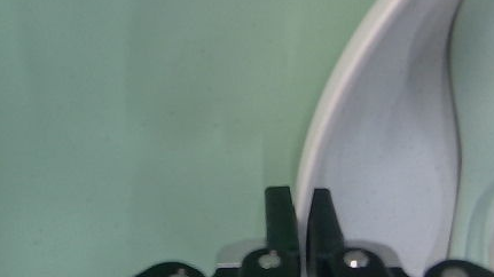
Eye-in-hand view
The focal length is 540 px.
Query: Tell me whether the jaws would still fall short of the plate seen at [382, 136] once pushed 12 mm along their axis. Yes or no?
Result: yes
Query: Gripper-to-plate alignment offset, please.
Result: right: 28 mm; up: 20 mm
